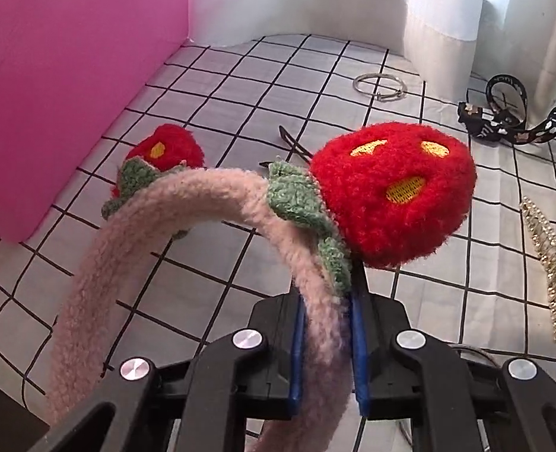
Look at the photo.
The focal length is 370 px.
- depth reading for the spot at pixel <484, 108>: 32.0cm
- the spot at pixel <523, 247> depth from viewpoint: 23.0cm
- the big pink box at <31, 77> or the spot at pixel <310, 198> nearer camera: The spot at pixel <310, 198>
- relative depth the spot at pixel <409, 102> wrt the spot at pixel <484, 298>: 11.5cm
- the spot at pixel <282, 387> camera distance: 7.3cm
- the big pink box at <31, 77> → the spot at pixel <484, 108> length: 40.9cm
